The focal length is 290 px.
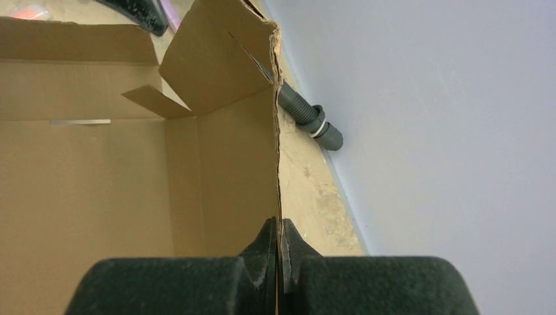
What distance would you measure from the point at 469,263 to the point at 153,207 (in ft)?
1.920

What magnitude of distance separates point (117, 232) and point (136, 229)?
0.020 meters

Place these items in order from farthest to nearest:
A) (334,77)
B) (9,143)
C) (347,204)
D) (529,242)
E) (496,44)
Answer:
(347,204) > (334,77) > (529,242) > (496,44) > (9,143)

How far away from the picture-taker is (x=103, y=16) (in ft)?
1.478

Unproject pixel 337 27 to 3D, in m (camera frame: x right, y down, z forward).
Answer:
(0.115, -0.285, 0.605)

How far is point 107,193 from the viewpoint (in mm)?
324

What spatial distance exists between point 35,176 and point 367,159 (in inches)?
22.61

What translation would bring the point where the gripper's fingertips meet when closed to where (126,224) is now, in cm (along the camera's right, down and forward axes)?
(-17.9, 4.7, 17.8)

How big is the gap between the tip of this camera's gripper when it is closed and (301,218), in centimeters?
46.1

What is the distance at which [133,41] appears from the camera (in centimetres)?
28.8

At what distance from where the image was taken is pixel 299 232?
0.587 metres

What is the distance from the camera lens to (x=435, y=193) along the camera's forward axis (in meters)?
0.564

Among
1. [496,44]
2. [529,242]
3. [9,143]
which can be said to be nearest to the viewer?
[9,143]

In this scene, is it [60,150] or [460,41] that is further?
[460,41]

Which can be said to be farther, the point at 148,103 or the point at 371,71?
the point at 371,71

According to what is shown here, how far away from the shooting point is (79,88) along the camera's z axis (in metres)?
0.309

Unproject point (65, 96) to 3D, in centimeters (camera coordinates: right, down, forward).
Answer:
(-23.8, -7.1, 30.6)

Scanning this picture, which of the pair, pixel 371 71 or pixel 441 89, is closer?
pixel 441 89

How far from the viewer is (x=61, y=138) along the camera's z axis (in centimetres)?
31.2

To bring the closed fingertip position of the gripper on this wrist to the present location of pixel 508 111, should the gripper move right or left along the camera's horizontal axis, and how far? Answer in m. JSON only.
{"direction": "right", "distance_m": 0.359}

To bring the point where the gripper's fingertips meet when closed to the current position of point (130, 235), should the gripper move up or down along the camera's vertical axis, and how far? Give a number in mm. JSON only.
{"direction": "down", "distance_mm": 59}

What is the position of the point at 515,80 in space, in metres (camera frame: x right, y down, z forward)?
(0.354, -0.124, 0.430)

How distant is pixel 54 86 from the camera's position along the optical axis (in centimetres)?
30.2

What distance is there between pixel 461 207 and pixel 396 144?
0.556 ft

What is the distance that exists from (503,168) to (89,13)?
28.15 inches

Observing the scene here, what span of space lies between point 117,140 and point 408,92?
1.624ft

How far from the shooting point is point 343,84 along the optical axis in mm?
636
